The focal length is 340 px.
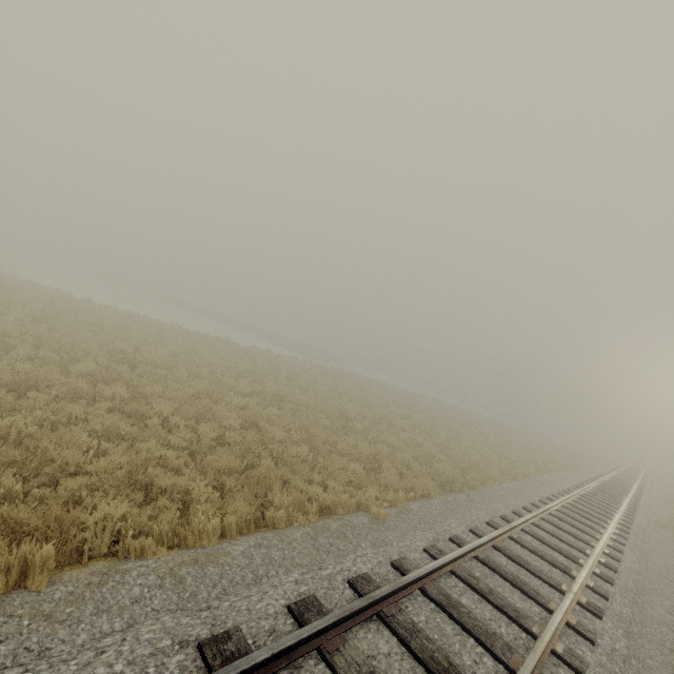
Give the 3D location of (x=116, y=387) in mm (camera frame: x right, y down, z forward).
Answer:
(-6327, 1435, 9664)

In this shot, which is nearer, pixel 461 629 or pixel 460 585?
pixel 461 629

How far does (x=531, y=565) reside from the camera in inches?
276

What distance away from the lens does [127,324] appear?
1984 cm

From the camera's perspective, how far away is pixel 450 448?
17703 millimetres

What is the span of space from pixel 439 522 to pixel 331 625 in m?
5.14

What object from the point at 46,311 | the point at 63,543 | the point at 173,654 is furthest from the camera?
the point at 46,311

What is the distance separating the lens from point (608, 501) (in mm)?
16625

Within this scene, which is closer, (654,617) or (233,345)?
(654,617)

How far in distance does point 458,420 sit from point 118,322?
28.6 meters

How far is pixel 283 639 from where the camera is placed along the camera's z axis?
326 cm

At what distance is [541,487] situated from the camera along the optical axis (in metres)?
15.4

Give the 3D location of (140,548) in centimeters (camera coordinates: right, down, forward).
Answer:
(-256, 275, 439)

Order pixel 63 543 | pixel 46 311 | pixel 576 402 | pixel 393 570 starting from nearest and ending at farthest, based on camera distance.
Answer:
pixel 63 543 < pixel 393 570 < pixel 46 311 < pixel 576 402

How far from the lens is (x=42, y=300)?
61.1ft

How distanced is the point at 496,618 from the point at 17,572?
241 inches

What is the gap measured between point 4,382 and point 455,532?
35.6 feet

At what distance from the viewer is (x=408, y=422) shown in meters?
20.6

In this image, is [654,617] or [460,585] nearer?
[460,585]

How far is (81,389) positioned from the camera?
8.52 meters

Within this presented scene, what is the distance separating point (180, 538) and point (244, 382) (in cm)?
1096
